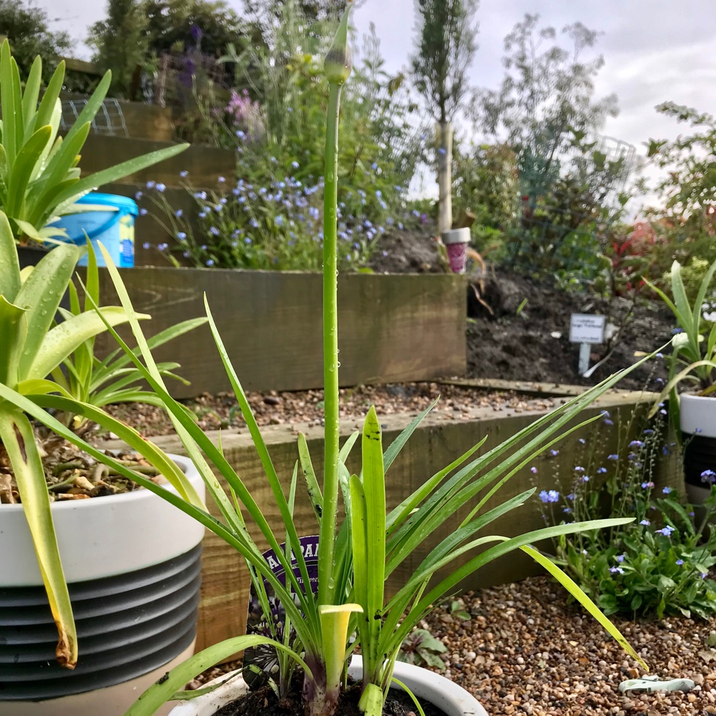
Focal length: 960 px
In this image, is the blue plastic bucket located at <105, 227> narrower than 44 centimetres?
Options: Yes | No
Yes
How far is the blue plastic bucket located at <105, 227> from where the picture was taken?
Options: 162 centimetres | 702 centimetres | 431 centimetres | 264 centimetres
264 centimetres
